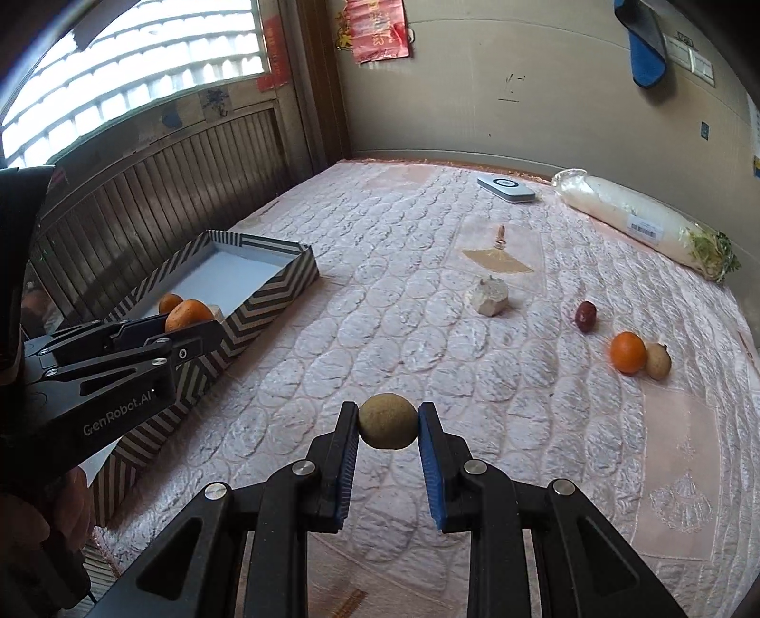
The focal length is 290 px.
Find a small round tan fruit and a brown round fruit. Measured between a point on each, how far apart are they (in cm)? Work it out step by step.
Small round tan fruit: pixel (386, 415), depth ≈ 11.0 cm
Brown round fruit: pixel (191, 312), depth ≈ 14.9 cm
Gap across the image ≈ 12.5 cm
Depth gap = 14.9 - 11.0 = 3.9 cm
Distance = √(gap across the image² + depth gap²) = √(12.5² + 3.9²) = 13.1 cm
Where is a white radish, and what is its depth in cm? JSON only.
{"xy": [592, 194], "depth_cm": 30.1}
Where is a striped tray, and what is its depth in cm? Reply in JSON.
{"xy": [141, 445], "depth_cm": 15.4}
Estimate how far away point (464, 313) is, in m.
0.233
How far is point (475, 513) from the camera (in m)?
0.064
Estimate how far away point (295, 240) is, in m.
0.358
